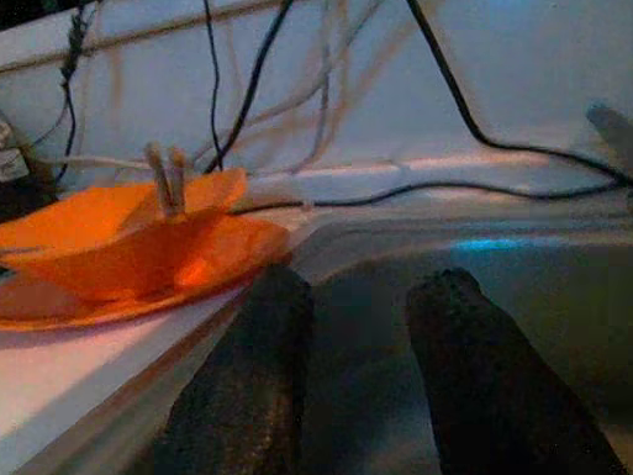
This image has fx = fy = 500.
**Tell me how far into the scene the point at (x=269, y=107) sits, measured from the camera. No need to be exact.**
About 484 mm from the camera.

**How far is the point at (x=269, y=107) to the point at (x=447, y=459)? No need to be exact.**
Roughly 446 mm in a straight line.

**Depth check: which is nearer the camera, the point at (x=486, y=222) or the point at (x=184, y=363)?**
The point at (x=184, y=363) sits closer.

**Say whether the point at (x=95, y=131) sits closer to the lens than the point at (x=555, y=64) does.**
No.

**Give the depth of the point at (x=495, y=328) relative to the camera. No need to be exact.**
Maybe 77 mm.

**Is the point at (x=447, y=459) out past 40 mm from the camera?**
Yes.

